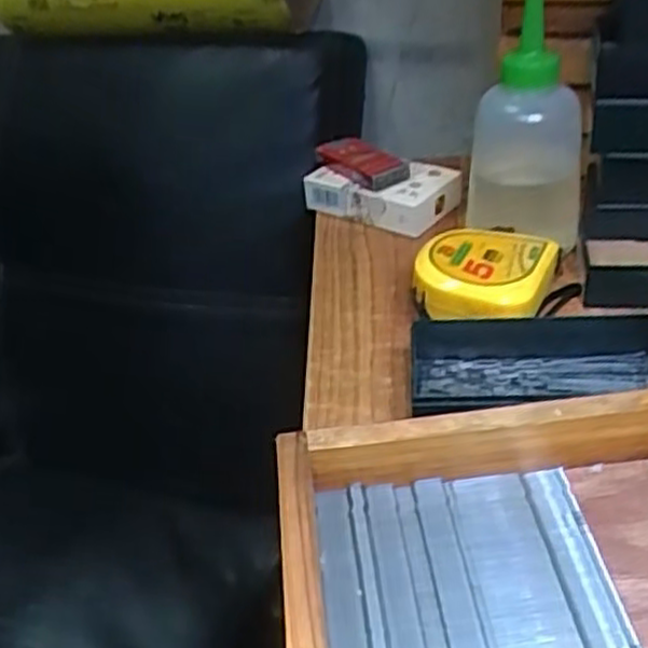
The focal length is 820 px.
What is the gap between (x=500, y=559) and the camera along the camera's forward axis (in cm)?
30.5

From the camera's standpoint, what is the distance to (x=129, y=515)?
830mm

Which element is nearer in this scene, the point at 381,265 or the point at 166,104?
the point at 381,265

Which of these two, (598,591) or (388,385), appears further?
(388,385)

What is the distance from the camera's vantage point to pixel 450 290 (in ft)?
1.39

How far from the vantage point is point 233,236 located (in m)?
0.83

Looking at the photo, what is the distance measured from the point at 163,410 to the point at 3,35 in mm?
459

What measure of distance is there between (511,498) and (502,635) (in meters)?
0.07

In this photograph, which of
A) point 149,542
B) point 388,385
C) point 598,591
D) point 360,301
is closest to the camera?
point 598,591

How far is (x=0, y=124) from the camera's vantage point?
94.7 cm

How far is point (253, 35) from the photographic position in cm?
79.0

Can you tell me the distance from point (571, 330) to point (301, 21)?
1.721ft

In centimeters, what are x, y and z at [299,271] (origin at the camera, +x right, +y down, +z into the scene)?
(-2.3, -4.9, 76.7)

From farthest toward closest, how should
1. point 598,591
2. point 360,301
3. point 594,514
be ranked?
point 360,301 → point 594,514 → point 598,591

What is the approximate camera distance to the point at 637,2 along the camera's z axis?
41.2 centimetres

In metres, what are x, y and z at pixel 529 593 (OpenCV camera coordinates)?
(0.074, 0.096, 0.288)

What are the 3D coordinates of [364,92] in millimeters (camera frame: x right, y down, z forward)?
(39, -220, 793)

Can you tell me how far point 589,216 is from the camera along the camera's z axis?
0.48 meters

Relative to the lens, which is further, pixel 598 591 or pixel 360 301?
pixel 360 301

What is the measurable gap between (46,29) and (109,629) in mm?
616

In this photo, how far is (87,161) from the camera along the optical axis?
2.870 ft

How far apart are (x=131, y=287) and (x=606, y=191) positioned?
0.52m

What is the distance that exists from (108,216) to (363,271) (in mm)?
467
